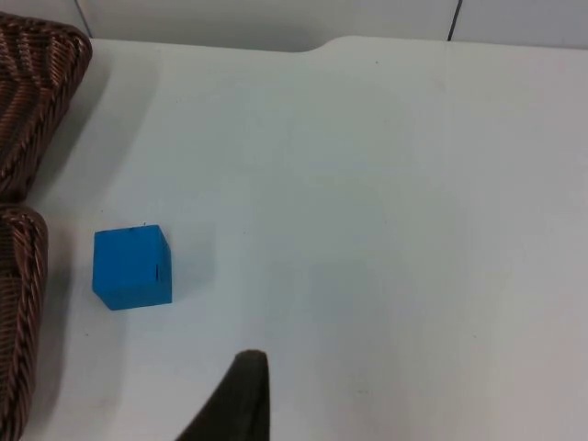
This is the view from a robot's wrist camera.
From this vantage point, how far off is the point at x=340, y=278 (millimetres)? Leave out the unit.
477
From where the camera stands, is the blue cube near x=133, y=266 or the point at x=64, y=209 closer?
blue cube near x=133, y=266
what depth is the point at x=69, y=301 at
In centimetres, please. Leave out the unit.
47.4
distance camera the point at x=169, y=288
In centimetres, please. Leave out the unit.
46.7
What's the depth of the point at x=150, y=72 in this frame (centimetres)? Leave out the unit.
59.2
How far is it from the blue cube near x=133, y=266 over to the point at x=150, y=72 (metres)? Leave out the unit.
0.256
